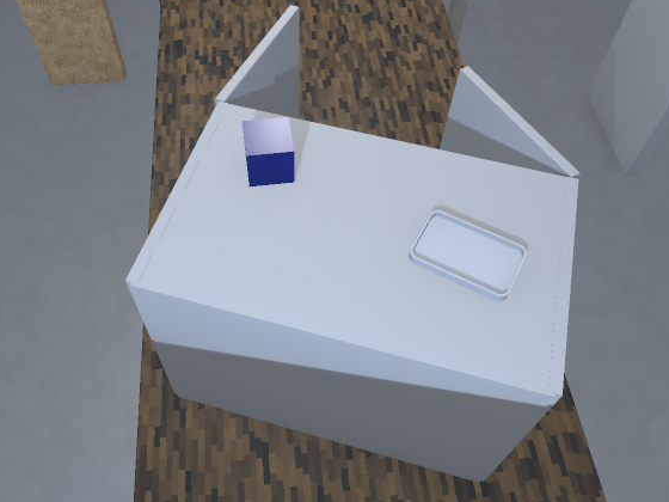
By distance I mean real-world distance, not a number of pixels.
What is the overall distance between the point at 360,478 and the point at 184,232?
429mm

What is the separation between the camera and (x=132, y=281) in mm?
681

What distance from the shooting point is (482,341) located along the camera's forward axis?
66.1 centimetres

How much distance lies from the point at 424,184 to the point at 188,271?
0.964 ft

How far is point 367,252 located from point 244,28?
888 mm

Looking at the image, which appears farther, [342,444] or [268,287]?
[342,444]

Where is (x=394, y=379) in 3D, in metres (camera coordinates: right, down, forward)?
(0.064, 0.138, 0.696)

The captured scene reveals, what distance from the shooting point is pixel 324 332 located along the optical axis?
2.158ft

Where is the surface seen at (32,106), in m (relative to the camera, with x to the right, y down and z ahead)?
(-0.991, -0.473, 2.099)

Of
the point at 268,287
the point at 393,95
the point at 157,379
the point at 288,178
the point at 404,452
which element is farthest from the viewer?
the point at 393,95

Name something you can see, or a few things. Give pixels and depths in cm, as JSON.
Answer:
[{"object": "tray", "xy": [467, 255], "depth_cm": 71.5}, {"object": "cube", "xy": [269, 151], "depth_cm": 72.0}]

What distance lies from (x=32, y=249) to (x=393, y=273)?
1.423m

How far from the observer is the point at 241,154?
2.580ft

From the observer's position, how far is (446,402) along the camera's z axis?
2.323 ft

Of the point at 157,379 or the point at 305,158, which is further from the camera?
the point at 157,379

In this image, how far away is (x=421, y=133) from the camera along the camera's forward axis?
126.2 centimetres

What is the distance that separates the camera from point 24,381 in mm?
1578

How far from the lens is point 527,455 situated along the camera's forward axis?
0.922 meters
